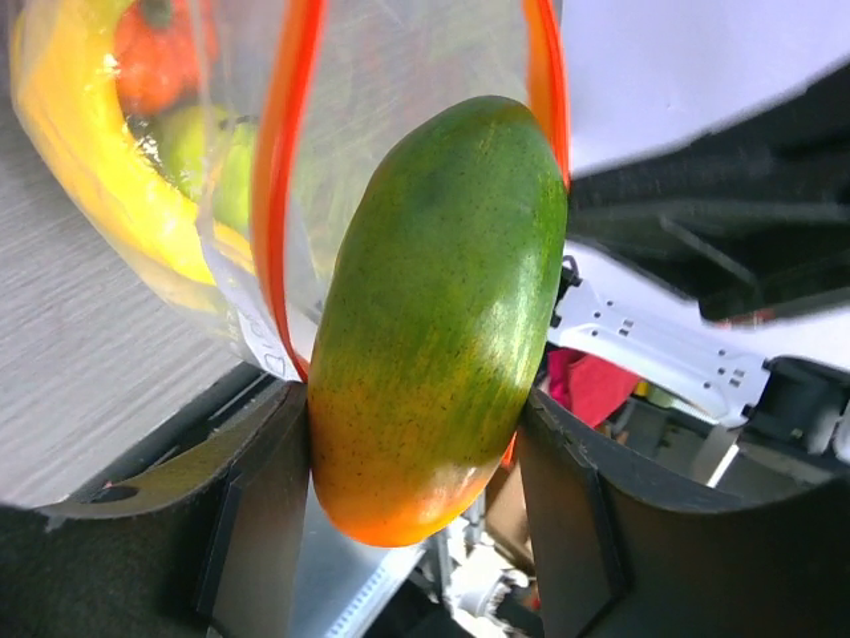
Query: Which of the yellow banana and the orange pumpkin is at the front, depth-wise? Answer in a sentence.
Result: Between the yellow banana and the orange pumpkin, the one more in the foreground is the yellow banana.
